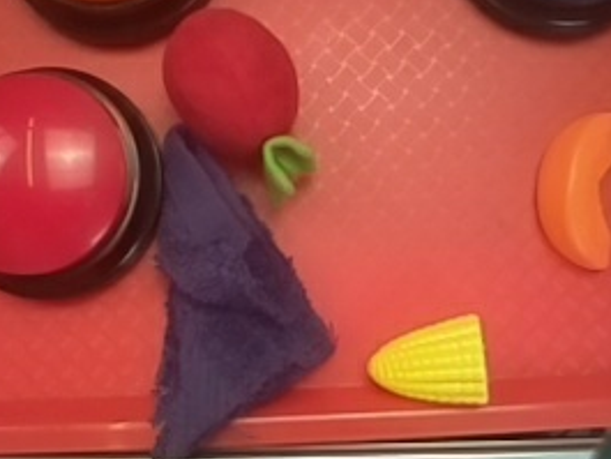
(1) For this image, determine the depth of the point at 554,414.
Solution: about 0.279 metres
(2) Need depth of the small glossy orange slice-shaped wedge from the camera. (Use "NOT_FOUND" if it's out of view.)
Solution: about 0.285 metres
